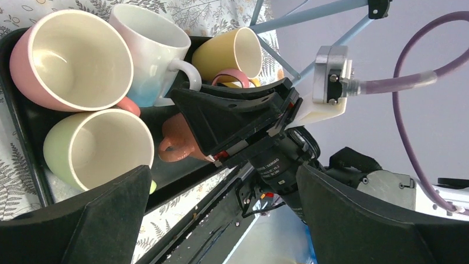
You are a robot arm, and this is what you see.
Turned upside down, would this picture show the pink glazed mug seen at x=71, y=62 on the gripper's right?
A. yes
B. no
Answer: A. yes
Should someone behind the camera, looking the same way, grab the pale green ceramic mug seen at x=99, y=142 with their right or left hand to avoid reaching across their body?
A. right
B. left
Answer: B. left
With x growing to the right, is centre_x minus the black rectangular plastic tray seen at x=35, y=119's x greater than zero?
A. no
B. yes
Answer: B. yes
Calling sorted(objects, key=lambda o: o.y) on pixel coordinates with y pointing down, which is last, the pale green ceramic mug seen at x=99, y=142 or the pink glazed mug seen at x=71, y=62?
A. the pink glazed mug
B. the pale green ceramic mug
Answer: B. the pale green ceramic mug
